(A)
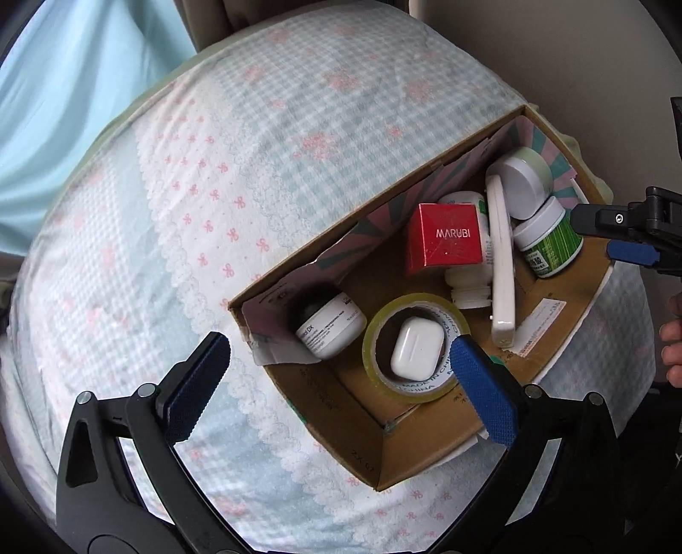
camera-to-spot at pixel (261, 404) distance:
24.4 cm
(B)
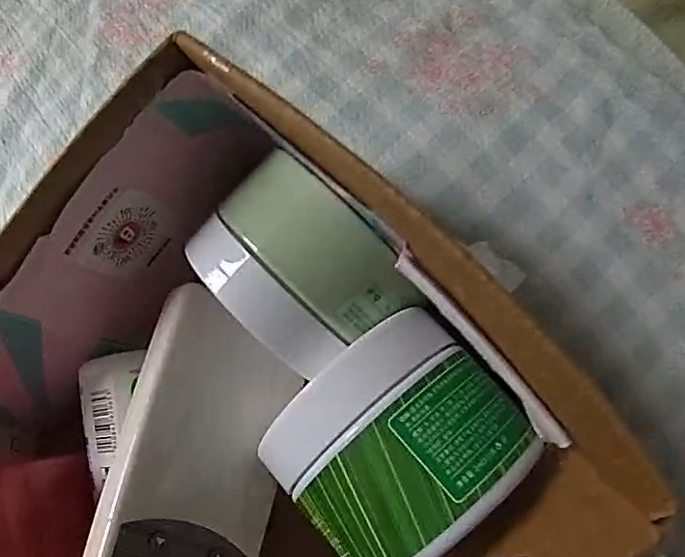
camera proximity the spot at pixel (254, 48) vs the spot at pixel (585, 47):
the spot at pixel (585, 47)
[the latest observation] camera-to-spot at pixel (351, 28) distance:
29.1 cm
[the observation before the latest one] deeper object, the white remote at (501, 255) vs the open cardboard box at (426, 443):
the white remote
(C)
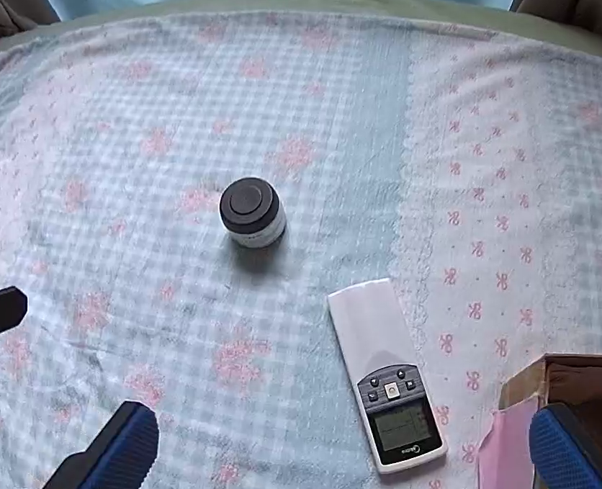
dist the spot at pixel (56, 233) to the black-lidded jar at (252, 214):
23.7 cm
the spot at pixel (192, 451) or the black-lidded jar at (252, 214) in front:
the spot at pixel (192, 451)
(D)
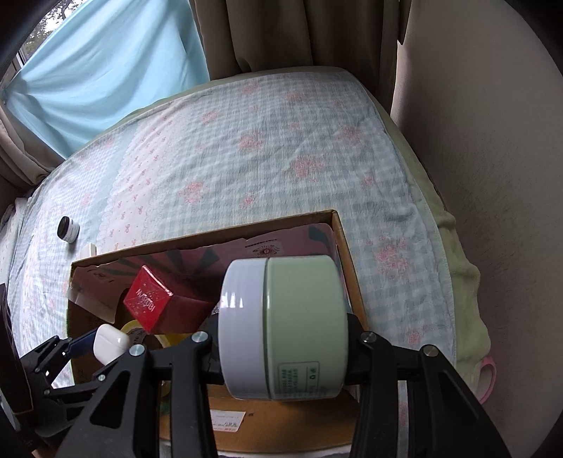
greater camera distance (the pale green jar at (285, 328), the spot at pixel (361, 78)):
the spot at pixel (361, 78)
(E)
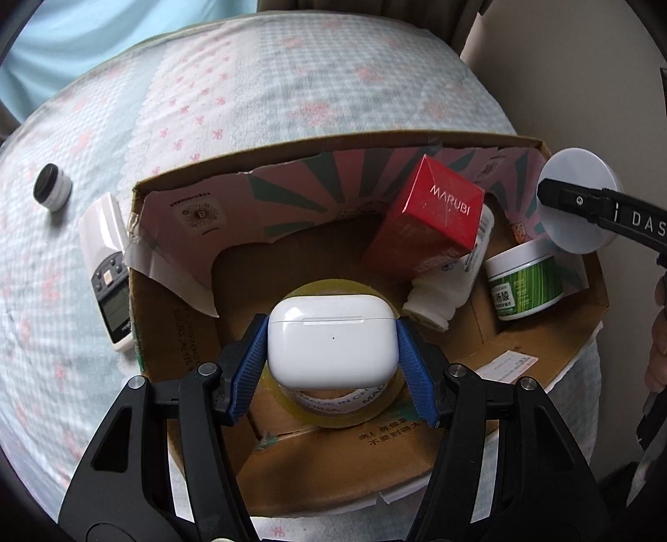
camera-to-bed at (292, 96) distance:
25.5 cm
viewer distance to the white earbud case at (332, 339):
10.2 cm
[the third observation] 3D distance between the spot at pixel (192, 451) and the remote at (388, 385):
16.8 cm
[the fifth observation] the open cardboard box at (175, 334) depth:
12.4 cm
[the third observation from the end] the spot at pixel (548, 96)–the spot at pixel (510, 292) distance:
28.2 cm
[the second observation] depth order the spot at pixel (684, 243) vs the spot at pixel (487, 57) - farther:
the spot at pixel (487, 57)
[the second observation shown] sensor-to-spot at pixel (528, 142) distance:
25.5 cm
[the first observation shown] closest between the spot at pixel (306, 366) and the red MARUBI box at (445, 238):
the red MARUBI box at (445, 238)
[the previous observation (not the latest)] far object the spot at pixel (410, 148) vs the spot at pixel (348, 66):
the spot at pixel (348, 66)
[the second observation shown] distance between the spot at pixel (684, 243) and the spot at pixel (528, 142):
8.3 cm
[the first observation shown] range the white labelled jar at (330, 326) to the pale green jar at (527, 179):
21.6 cm
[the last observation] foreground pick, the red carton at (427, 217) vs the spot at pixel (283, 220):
the red carton at (427, 217)
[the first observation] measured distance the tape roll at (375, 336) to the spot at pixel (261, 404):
15.1 cm
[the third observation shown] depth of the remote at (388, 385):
32.7 cm
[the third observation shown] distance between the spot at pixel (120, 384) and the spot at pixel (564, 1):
81.5 cm
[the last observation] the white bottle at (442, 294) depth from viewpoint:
16.3 cm
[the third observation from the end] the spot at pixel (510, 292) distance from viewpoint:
36.4 cm
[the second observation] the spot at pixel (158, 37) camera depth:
32.4 cm
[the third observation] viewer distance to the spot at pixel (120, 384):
34.7 cm
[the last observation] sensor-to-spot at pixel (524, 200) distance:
19.0 cm
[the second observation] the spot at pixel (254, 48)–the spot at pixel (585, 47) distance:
17.1 cm
